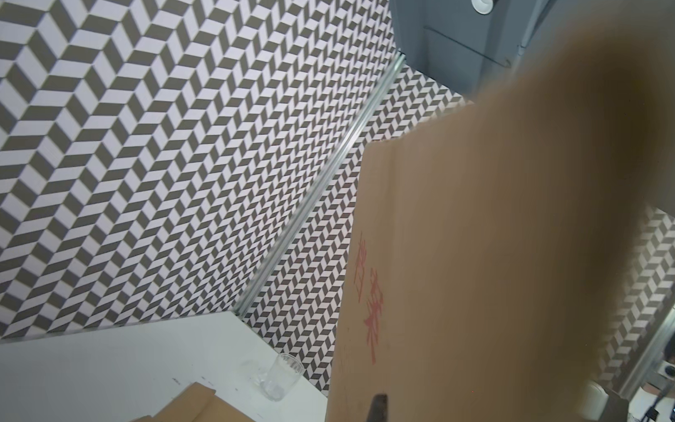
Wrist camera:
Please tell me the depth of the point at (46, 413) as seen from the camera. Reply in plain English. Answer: The camera is separated from the point at (46, 413) by 0.402 m.
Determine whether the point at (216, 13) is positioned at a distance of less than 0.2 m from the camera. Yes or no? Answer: no
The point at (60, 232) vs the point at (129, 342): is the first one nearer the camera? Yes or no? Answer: yes
